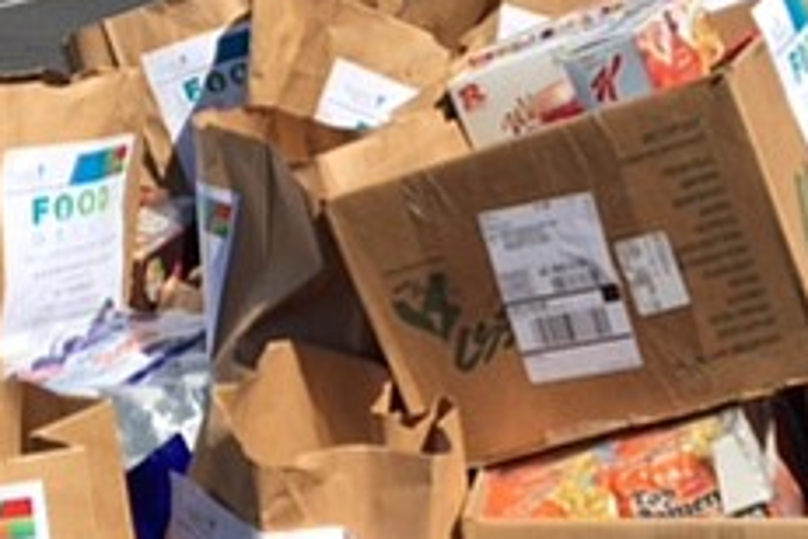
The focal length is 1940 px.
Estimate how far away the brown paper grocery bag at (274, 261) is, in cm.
217.2
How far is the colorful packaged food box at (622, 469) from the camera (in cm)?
204.1
